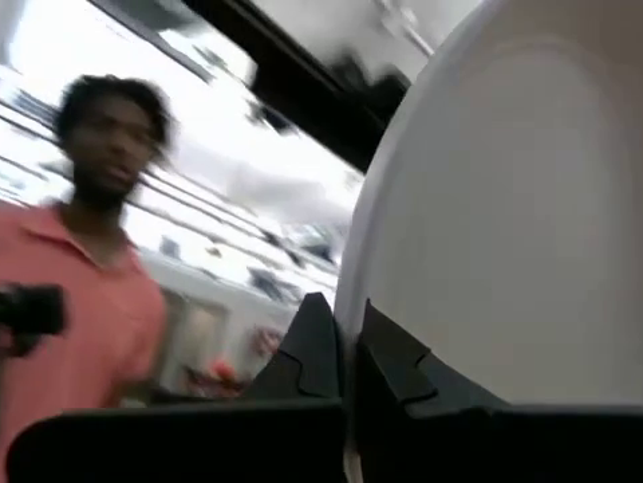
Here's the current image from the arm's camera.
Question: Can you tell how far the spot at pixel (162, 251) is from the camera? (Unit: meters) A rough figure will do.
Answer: 3.5 m

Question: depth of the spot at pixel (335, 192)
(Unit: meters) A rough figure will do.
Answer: 3.7 m

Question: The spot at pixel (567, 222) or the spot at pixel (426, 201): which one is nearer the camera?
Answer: the spot at pixel (426, 201)

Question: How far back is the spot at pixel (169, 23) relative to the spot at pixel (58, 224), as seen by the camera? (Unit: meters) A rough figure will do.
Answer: 1.9 m

